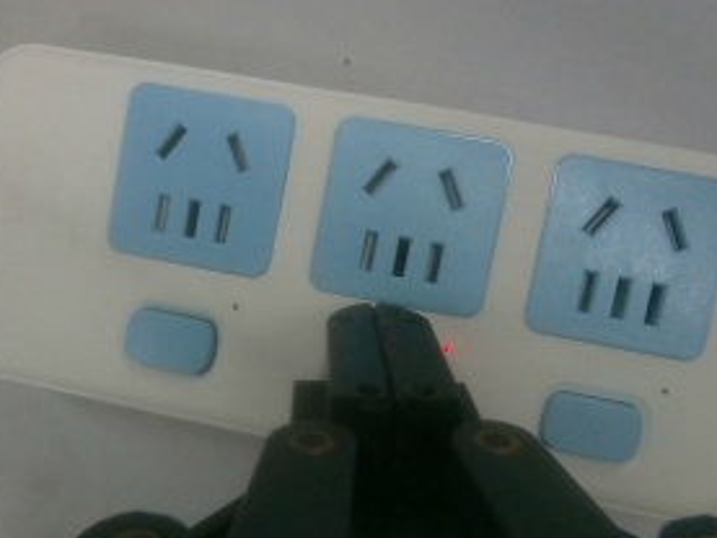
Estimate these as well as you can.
Looking at this picture, how long is the blue switch near x=169, y=337, in centimeters? Digits only.
=> 1.8
Edge to edge, how wide is the blue switch near x=169, y=337, in centimeters? Digits only.
=> 1.1
